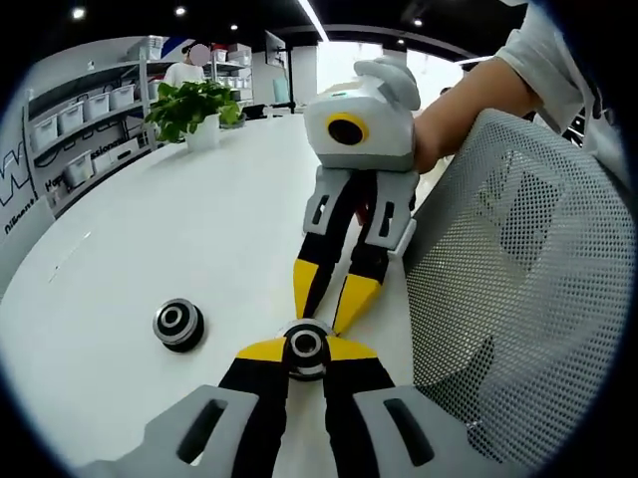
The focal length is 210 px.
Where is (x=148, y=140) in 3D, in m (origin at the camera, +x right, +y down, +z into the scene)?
(-2.050, -1.257, 1.767)

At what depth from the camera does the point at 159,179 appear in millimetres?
442

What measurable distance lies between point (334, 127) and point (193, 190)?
341mm

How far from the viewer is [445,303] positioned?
160 millimetres

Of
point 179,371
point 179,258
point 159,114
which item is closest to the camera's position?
point 179,371

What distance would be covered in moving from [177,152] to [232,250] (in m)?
0.763

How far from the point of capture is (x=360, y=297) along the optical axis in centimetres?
13.1

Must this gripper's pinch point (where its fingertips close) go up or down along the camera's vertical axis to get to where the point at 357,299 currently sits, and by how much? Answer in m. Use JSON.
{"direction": "up", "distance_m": 0.022}

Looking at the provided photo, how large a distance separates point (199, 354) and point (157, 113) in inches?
30.06

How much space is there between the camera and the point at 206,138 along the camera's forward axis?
634mm

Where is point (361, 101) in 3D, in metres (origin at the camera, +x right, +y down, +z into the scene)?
(0.027, -0.082, 0.101)

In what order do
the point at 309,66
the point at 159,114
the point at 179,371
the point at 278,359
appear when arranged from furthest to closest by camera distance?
the point at 309,66 → the point at 159,114 → the point at 179,371 → the point at 278,359

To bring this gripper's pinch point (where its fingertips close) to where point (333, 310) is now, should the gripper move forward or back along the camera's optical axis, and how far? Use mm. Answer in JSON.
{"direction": "forward", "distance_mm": 48}

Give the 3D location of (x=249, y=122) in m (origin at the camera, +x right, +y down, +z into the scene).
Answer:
(-0.426, -0.790, 1.186)

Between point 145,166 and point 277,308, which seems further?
point 145,166

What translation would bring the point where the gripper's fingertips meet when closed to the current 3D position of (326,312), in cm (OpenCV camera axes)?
(0.6, -0.3, 4.7)

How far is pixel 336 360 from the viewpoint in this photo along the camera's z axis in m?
0.081

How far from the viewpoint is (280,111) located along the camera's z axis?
5.502 feet

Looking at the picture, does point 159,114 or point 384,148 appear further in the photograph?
point 159,114

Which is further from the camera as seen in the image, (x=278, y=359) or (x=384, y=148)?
(x=384, y=148)

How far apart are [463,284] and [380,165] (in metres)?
0.125

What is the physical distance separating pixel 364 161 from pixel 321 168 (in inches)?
1.73

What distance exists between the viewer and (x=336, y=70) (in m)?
3.887

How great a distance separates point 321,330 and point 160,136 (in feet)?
2.686

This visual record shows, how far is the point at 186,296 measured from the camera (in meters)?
0.168

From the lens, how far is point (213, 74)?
2276mm

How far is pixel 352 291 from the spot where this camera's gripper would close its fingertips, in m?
0.039
